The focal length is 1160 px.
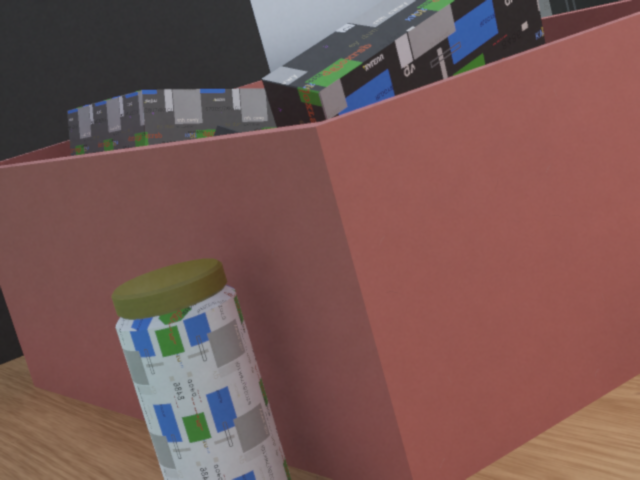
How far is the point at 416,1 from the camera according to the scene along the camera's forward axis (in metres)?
0.820

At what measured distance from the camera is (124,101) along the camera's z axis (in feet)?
3.287

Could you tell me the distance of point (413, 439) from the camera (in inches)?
25.27

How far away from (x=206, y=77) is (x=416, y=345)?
2.701 feet

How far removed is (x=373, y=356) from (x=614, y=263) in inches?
7.59

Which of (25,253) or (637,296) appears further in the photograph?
(25,253)

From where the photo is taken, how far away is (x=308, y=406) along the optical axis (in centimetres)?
71.0

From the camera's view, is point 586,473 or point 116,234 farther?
point 116,234

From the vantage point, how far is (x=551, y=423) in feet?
2.304

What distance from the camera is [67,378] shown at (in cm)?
105.4

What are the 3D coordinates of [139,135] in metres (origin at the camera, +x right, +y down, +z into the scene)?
(-0.153, -0.089, 0.983)

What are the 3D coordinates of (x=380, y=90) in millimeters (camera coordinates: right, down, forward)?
(41, -100, 775)

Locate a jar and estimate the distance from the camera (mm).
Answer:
(197,375), 654 mm

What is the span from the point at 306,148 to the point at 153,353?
0.481 ft

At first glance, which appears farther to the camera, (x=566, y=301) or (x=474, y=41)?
(x=474, y=41)

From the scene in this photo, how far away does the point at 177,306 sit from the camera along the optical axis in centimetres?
64.9

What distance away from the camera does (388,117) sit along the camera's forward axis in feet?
2.069

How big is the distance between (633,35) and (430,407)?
28.0cm
